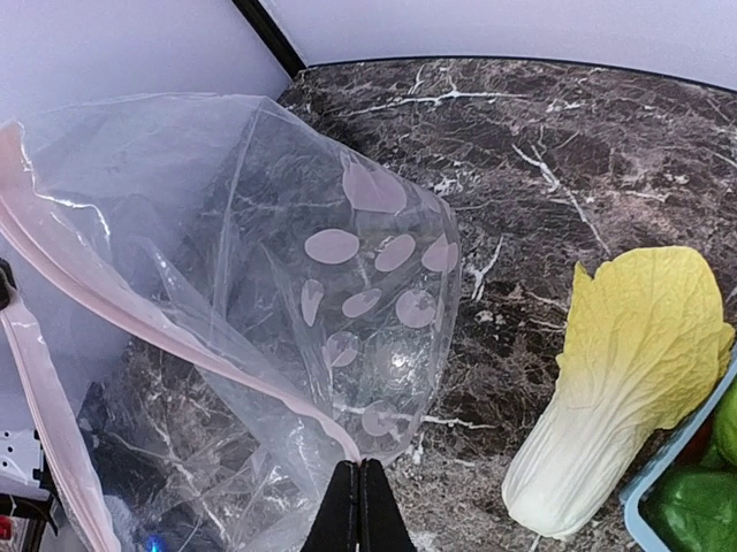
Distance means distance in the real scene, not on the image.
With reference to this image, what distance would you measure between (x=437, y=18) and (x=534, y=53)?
0.507 ft

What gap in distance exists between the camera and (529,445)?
0.231 meters

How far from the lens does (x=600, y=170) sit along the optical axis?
13.60 inches

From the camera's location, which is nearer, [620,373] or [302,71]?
[620,373]

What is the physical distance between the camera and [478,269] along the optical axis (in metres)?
0.363

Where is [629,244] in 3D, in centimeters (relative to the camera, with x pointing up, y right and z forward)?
(3.0, 25.0, 30.4)

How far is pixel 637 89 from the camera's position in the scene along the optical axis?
362mm

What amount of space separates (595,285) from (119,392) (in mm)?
630

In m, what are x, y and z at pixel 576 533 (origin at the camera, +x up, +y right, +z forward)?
(-0.196, 0.167, 0.225)

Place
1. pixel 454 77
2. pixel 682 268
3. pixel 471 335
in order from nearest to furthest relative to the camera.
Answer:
1. pixel 682 268
2. pixel 471 335
3. pixel 454 77

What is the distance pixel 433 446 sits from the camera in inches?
12.14

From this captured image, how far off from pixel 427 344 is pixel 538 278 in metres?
0.118

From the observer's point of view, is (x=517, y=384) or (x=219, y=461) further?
(x=219, y=461)

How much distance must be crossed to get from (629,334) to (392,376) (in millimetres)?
212

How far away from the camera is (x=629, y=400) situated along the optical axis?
0.625 ft

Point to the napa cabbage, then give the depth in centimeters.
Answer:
(628, 380), 19.3 centimeters

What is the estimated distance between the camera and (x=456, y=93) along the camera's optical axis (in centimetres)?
48.3

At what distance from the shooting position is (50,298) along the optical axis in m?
0.477
